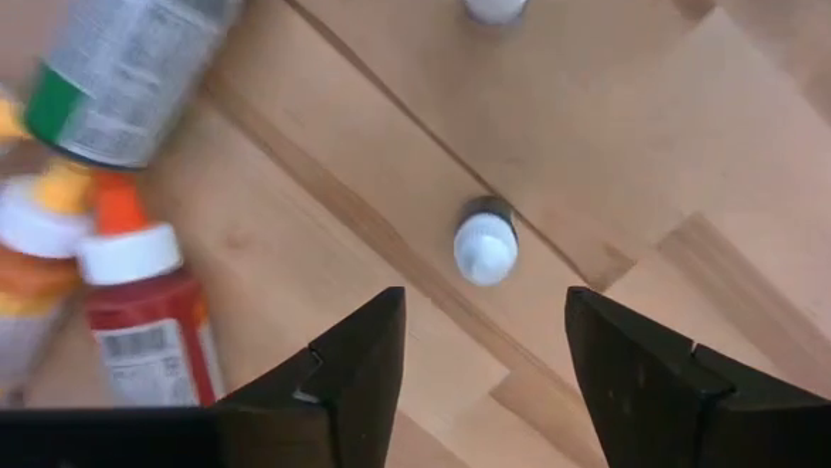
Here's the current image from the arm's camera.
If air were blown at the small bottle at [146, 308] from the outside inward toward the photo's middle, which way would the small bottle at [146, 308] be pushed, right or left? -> right
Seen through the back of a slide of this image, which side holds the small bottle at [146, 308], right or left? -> right
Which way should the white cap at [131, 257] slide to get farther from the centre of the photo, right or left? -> left
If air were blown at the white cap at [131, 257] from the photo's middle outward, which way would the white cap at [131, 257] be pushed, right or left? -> left
